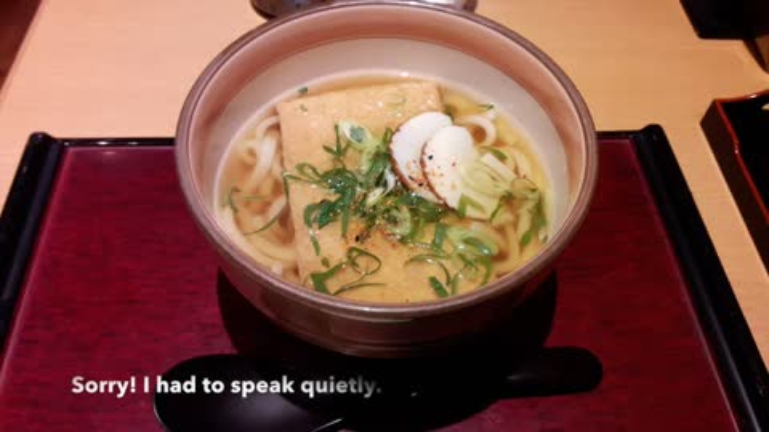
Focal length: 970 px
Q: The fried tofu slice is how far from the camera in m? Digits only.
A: 0.438
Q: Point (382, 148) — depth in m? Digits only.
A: 0.438
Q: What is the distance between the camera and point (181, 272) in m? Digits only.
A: 0.440
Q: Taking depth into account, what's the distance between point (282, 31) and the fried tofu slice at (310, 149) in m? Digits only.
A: 0.057
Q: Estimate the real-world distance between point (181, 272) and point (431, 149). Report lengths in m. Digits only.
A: 0.126
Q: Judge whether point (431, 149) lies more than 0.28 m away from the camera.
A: Yes.
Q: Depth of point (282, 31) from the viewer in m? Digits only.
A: 0.410
